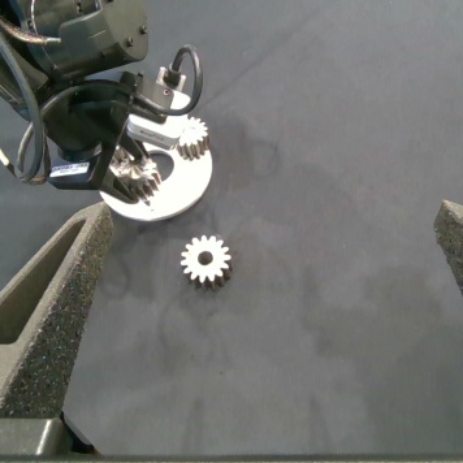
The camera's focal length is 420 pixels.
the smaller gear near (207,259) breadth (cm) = 5
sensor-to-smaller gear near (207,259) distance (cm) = 45
